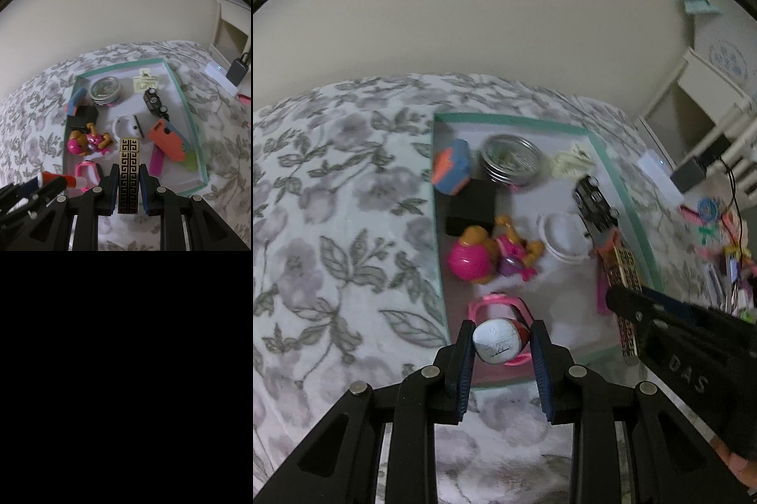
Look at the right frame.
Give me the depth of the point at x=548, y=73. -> It's 15.7 inches away.
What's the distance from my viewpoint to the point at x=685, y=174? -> The point at x=685, y=174 sits about 12.3 inches away.
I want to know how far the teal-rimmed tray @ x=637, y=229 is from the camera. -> It's roughly 10.2 inches from the lens.
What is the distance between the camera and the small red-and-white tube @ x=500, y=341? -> 4.1 inches, roughly.
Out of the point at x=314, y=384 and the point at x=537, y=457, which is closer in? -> That's the point at x=314, y=384.
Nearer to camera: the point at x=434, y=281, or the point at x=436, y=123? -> Closer: the point at x=434, y=281
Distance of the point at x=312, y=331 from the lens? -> Approximately 5.8 inches.
